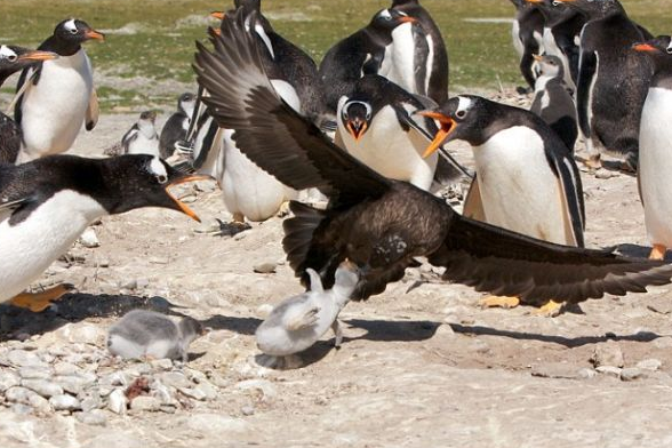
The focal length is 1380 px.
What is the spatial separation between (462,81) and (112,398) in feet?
43.0

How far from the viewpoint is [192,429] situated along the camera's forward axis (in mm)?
5333

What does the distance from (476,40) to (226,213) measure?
16251mm

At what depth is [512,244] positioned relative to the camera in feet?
21.8

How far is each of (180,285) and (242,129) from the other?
1653 millimetres

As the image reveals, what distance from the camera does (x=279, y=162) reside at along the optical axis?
631 cm

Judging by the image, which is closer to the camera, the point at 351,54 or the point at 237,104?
the point at 237,104

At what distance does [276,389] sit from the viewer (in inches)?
233

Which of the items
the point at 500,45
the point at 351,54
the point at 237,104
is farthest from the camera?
the point at 500,45

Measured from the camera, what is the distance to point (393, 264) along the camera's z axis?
6350 millimetres

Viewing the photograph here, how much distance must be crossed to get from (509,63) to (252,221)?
40.2 feet

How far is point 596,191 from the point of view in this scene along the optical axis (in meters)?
10.4

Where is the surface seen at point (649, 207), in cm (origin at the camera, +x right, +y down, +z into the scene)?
(187, -10, 829)

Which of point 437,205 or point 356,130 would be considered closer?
point 437,205

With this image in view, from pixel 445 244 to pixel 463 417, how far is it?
5.03 feet

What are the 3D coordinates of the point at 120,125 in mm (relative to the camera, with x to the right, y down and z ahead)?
(-2365, -1086, 15069)

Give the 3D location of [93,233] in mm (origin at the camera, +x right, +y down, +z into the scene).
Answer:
(-1556, 62, 8773)

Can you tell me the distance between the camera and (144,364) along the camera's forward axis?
5806mm

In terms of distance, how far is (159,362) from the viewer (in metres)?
5.84

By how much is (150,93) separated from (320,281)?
12.1m

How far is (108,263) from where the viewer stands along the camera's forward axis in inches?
329

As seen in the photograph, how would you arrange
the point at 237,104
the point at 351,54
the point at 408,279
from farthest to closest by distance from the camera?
the point at 351,54 → the point at 408,279 → the point at 237,104

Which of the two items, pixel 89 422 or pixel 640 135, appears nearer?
pixel 89 422
